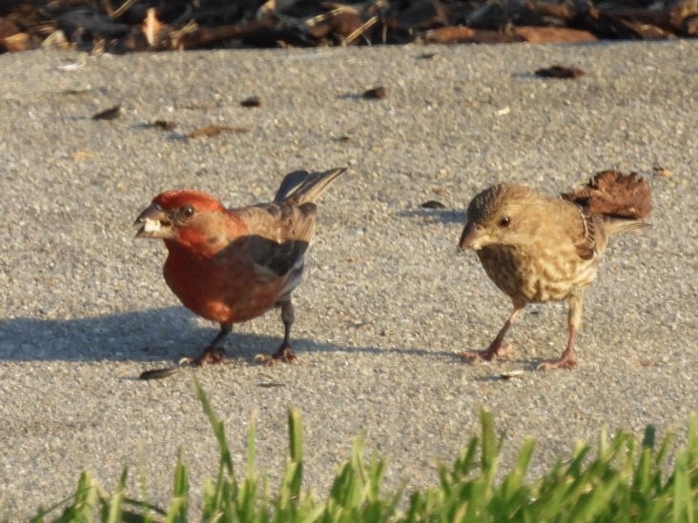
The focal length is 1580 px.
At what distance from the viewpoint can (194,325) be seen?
7.83 metres

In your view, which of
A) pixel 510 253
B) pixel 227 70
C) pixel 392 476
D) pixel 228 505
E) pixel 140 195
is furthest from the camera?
pixel 227 70

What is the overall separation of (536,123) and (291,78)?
69.9 inches

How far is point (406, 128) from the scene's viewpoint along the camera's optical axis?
32.9ft

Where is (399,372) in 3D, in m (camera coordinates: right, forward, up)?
(0.22, 6.95, -0.49)

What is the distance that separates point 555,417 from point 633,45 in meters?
5.37

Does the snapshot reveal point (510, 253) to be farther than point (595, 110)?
No

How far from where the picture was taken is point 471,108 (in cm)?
1033

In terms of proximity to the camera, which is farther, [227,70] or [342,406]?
[227,70]

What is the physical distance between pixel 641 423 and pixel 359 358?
139cm

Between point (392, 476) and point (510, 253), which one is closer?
point (392, 476)

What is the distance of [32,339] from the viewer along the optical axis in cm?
736

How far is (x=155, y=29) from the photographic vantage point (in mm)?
11758

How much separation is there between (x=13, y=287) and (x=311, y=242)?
5.22ft

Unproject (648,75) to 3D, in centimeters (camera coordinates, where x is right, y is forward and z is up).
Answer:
(202, 1068, 125)

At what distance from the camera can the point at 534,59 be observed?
10969 millimetres

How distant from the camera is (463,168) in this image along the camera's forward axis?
945 cm

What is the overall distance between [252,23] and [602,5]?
8.45ft

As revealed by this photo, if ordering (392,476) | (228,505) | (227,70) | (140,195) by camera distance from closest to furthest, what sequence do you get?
(228,505) < (392,476) < (140,195) < (227,70)

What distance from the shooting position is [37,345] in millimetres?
7289

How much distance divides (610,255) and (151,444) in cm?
320

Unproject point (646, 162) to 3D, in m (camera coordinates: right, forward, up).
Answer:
(1.78, 9.50, 0.59)

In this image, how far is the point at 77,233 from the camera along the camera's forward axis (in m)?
8.56
